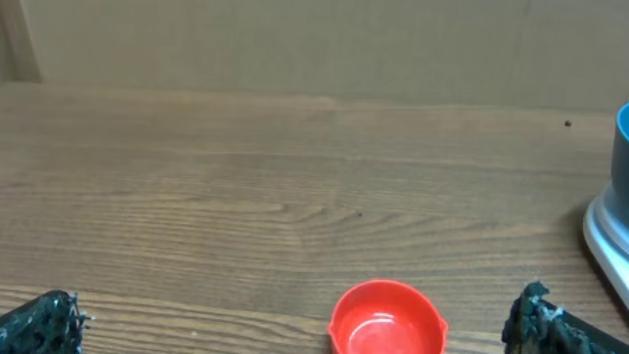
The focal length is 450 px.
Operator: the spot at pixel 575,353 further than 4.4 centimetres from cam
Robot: Yep.
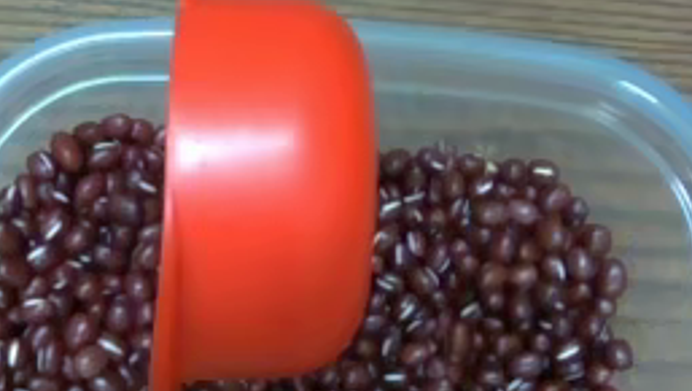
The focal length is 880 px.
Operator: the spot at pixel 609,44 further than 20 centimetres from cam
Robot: Yep.
